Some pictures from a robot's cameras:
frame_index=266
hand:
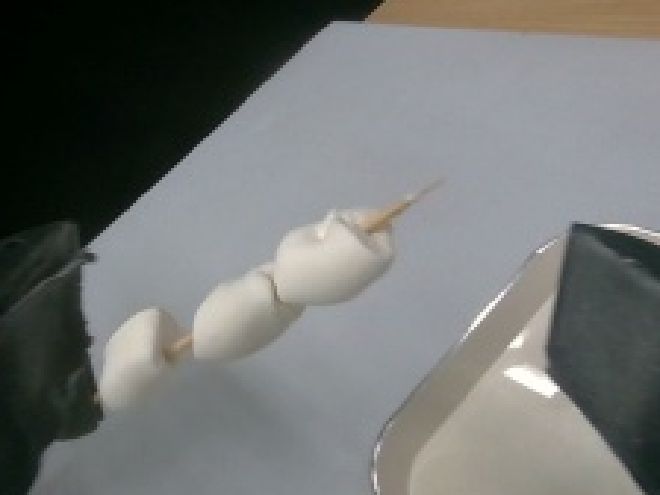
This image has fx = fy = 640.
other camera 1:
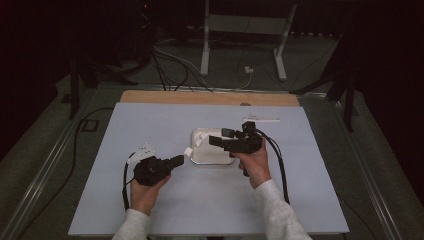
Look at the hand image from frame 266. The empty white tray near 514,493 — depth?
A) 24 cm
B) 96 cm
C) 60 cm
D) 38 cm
A)

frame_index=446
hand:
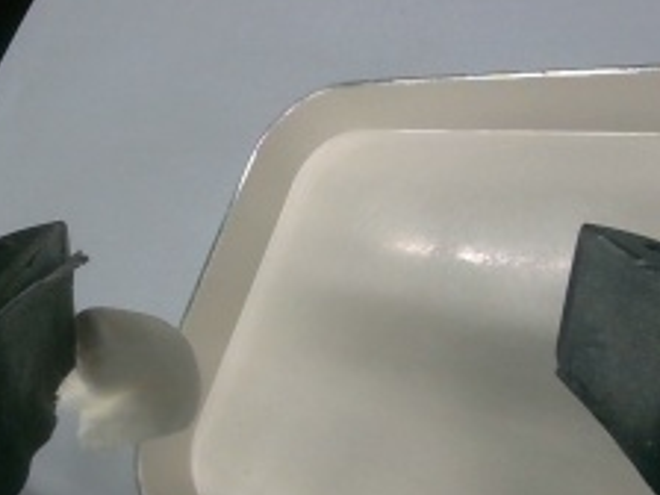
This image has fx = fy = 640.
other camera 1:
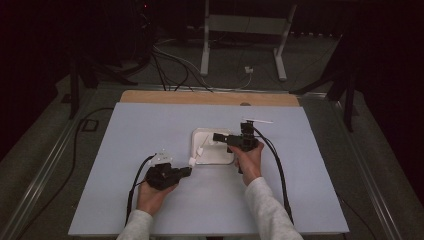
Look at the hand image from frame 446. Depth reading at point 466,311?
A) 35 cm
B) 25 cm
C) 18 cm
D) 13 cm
C)

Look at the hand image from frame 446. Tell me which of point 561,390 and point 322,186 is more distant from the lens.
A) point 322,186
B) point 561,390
A)

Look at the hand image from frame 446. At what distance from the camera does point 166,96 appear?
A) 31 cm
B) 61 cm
A)

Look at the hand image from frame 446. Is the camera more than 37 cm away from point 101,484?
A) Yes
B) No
B)

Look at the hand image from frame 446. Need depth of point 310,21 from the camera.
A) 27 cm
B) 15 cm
A)

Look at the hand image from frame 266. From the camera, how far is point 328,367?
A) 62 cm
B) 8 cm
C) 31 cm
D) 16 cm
C)

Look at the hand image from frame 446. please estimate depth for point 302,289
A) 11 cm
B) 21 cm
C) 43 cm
B)

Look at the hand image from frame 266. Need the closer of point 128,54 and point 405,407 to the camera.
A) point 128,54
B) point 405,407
B)

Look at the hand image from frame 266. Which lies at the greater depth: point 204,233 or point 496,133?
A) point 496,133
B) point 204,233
B)

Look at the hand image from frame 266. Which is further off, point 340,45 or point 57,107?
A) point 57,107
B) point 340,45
A)

